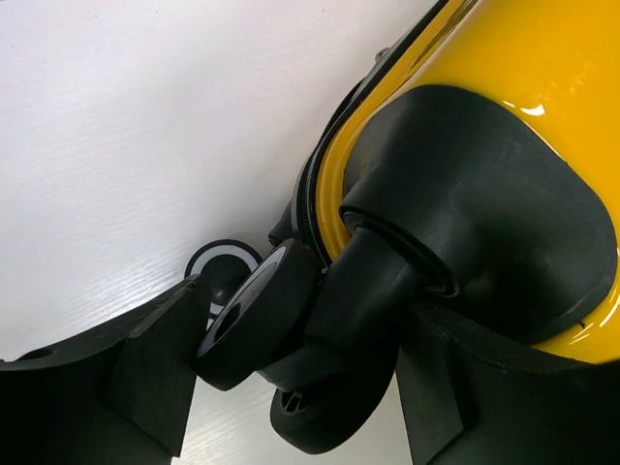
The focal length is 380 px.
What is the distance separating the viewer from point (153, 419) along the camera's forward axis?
0.289 ft

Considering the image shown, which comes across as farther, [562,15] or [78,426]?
[562,15]

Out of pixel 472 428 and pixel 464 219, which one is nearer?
pixel 472 428

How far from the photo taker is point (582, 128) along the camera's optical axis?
0.318 feet

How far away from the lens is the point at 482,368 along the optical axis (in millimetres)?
61

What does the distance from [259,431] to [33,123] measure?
0.921ft

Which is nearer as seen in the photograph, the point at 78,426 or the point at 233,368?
the point at 78,426

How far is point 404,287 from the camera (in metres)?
0.109

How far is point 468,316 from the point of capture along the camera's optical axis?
114 mm

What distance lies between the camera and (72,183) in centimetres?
27.0

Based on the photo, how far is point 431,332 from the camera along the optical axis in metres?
0.087

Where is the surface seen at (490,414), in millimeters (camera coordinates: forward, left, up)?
(61, -29, -28)

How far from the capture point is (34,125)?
0.875ft

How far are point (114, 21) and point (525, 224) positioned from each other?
31.9cm

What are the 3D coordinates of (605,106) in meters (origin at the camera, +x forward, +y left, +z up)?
(0.097, -0.076, 0.034)

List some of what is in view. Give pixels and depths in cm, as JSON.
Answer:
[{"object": "yellow shell", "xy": [504, 58], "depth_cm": 10.0}, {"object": "black twin wheel", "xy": [320, 339], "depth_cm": 10.8}]

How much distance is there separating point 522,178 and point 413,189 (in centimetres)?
2.8
